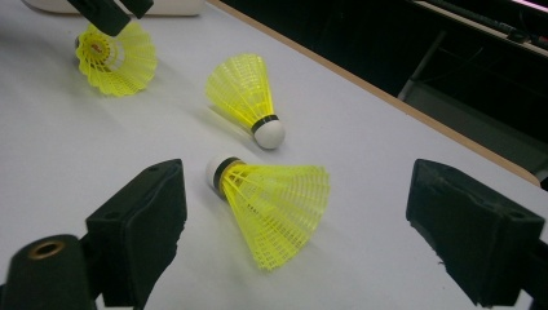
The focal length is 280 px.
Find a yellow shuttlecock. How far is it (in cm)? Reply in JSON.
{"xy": [237, 85], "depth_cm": 24.7}
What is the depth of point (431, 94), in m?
1.54
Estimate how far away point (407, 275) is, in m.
0.19
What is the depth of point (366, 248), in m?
0.20
